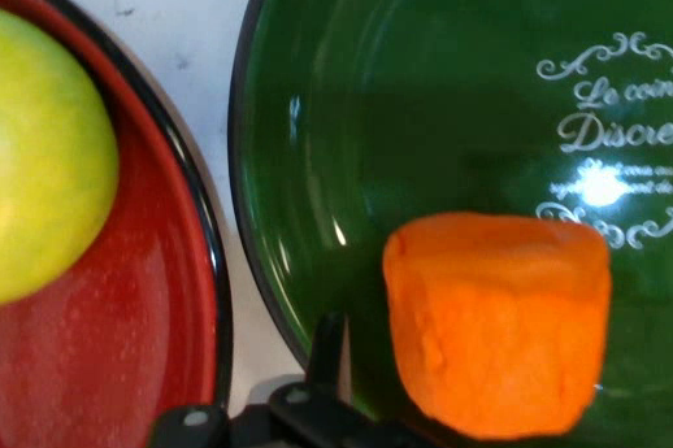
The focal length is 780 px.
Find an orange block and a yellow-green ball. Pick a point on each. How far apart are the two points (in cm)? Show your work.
Orange block: at (498, 327), depth ≈ 19.1 cm
Yellow-green ball: at (24, 159), depth ≈ 19.7 cm
Gap across the image ≈ 12.4 cm
Depth gap = 19.7 - 19.1 = 0.6 cm
Total distance = sqrt(gap across the image^2 + depth gap^2) = sqrt(12.4^2 + 0.6^2) = 12.4 cm
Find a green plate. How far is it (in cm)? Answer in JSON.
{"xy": [452, 81], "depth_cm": 24.6}
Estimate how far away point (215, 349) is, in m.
0.23
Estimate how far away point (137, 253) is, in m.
0.26
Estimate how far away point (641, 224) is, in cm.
24.3
